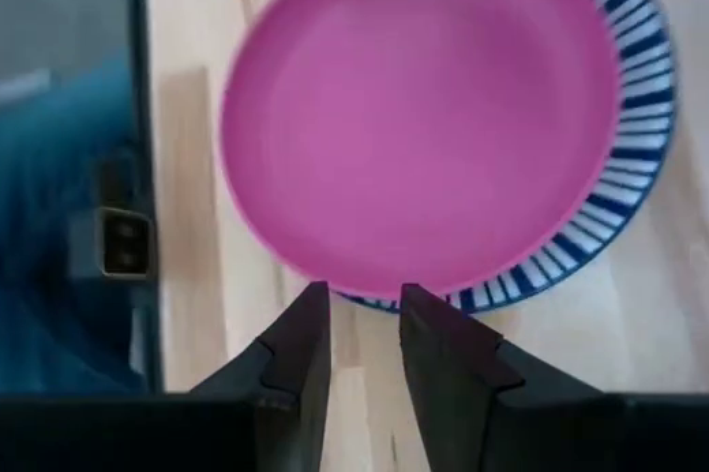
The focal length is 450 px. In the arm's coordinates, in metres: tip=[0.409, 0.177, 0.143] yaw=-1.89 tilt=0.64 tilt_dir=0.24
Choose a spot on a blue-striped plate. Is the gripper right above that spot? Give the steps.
Blue-striped plate: pixel (627, 6)
Spot straight below the gripper: (446, 305)
Offset right in the picture ≈ 0.091 m
Offset up in the picture ≈ 0.134 m
Picture right, in the arm's axes = (cos(yaw), sin(yaw)) = (cos(-1.89), sin(-1.89)) = (-0.314, -0.949)
Picture up, in the arm's axes = (-sin(yaw), cos(yaw)) = (0.949, -0.314)
Move = offset right × picture right + offset up × picture up = 0.091 × (-0.314, -0.949) + 0.134 × (0.949, -0.314) = (0.099, -0.128) m
Target = tip + move = (0.409, 0.177) + (0.099, -0.128) = (0.508, 0.049) m
Length of the move = √(0.099² + (-0.128)²) = 0.162 m
Lined up (within 0.02 m)? 0.162 ≥ 0.02, so no
